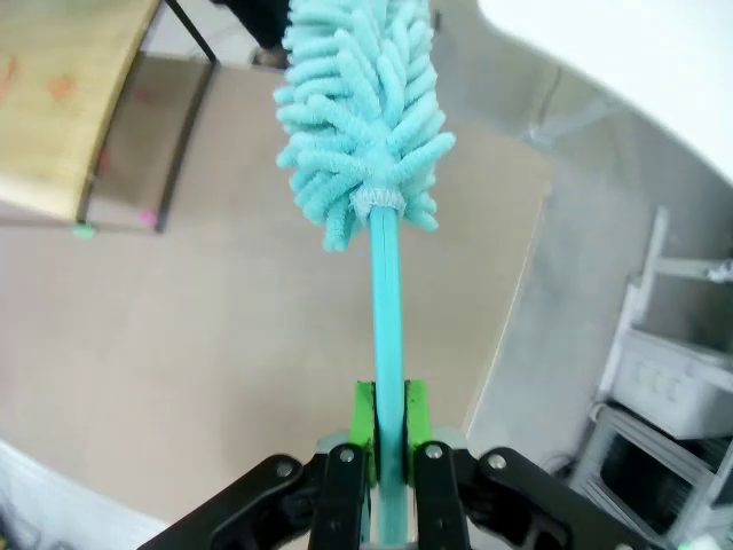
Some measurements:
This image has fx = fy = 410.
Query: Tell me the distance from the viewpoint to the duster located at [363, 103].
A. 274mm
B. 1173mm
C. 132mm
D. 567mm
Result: C
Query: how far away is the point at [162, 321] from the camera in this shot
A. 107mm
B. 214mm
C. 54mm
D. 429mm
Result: D
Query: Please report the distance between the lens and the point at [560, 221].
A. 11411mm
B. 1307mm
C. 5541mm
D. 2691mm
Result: B
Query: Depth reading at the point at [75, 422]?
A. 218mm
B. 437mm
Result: B
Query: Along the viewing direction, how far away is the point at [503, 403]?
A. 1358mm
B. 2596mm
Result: A
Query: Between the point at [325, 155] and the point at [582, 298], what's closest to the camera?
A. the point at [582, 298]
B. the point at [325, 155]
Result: B
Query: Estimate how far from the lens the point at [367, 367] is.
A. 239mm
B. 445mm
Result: B
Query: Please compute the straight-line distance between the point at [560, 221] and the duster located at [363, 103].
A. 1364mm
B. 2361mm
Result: A
